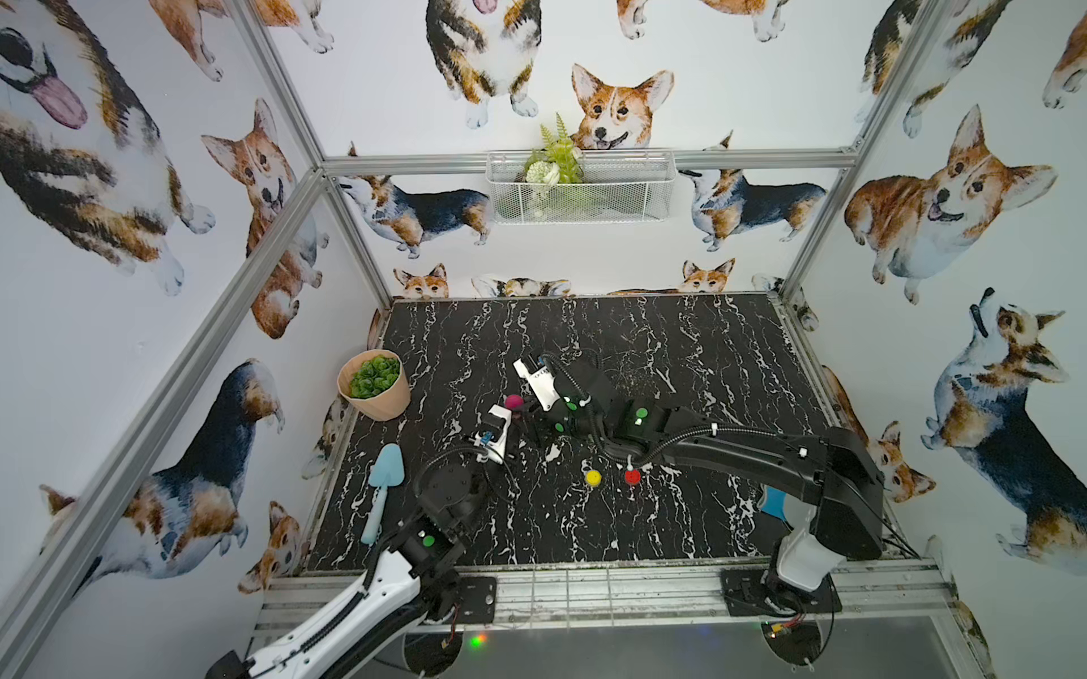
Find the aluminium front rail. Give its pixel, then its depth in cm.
(692, 601), 75.6 cm
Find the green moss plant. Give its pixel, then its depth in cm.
(376, 374), 92.7 cm
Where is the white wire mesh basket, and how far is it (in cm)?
(637, 184), 86.3 cm
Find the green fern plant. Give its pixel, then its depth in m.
(558, 161), 0.840 m
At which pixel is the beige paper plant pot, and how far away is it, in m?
(382, 405), 0.905 m
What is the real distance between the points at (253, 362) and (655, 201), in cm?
86.1
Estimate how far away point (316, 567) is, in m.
0.795
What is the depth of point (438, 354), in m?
1.119
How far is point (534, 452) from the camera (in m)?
0.937
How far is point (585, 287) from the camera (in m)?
1.281
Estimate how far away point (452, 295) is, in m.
1.281
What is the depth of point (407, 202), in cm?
104.1
